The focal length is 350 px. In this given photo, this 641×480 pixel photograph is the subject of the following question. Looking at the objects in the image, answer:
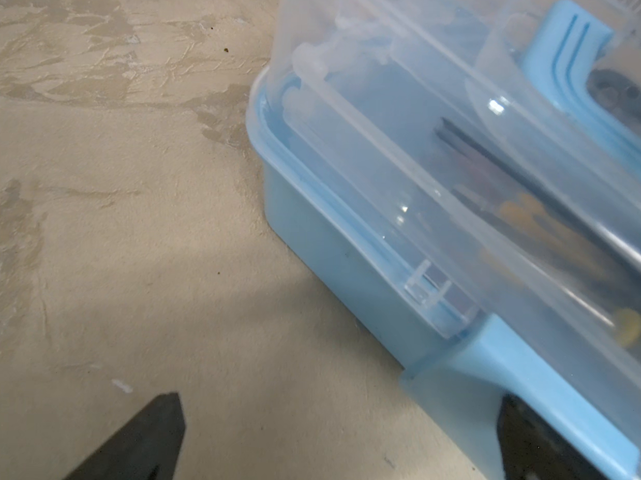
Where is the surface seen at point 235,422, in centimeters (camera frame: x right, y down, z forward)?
(-3.6, 7.2, 15.5)

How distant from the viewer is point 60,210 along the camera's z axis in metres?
0.180

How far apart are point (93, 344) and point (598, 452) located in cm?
18.3

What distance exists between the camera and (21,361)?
153 millimetres

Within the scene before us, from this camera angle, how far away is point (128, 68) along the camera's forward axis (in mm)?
223

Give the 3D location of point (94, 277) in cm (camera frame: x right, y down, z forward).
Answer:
(-10.5, 1.6, 17.0)

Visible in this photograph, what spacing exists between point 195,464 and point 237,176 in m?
0.131

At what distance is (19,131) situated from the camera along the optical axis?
0.635 ft

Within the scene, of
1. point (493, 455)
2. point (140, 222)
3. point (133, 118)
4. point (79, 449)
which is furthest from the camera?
point (133, 118)

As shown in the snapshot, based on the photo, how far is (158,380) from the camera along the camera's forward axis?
0.517ft

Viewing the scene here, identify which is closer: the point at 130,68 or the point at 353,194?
the point at 353,194

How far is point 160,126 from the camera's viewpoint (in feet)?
0.685

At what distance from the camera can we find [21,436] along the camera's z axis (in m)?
0.143

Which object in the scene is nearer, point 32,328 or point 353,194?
point 353,194

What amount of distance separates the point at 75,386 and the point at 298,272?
0.103 metres

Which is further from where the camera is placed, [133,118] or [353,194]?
[133,118]

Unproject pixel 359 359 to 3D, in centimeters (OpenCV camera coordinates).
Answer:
(1.9, 5.4, 17.3)

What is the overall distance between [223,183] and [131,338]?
0.280ft

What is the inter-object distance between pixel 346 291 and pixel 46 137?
0.591ft

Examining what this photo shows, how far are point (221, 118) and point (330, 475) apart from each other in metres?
0.189

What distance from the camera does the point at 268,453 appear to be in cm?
15.3

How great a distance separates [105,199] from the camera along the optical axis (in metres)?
0.186

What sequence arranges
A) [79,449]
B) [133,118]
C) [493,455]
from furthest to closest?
[133,118] → [79,449] → [493,455]
